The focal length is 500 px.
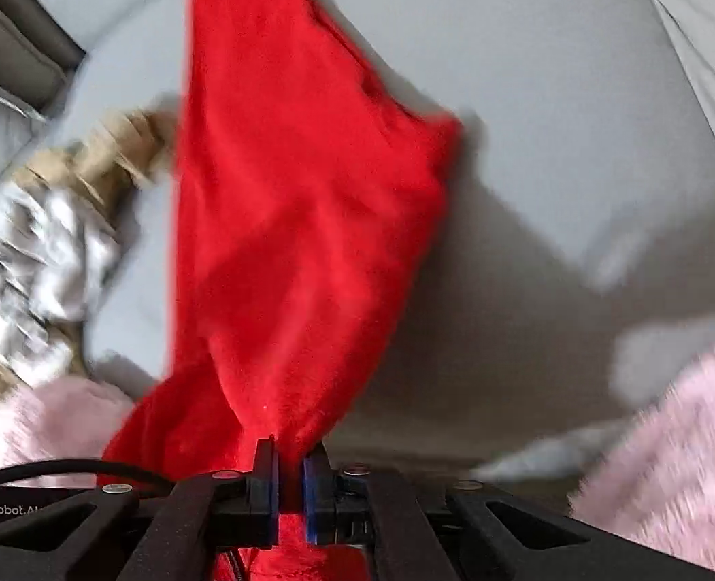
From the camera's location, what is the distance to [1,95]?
66.0 cm

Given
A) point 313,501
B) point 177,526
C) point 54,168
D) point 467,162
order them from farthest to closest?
point 54,168, point 467,162, point 313,501, point 177,526

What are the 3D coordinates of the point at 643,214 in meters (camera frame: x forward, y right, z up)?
(0.225, 0.143, 0.040)

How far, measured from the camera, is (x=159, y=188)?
1.439 ft

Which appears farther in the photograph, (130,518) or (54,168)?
(54,168)

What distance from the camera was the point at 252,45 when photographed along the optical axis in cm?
39.8

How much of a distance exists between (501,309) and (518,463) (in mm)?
75

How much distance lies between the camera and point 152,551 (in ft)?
0.20

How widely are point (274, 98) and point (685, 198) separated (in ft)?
0.92

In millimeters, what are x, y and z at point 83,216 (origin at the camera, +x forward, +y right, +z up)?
(425, -252, 74)

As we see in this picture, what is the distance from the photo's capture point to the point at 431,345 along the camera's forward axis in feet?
0.86

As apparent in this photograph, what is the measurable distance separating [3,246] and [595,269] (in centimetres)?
50.8

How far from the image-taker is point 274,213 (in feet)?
1.01

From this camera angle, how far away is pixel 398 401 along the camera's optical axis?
0.26 m

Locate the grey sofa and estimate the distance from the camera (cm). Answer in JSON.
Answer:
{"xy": [522, 57], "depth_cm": 28.8}

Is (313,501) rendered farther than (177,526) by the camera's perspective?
Yes

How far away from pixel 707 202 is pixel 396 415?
200 mm

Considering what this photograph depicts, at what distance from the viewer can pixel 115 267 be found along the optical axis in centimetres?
42.0
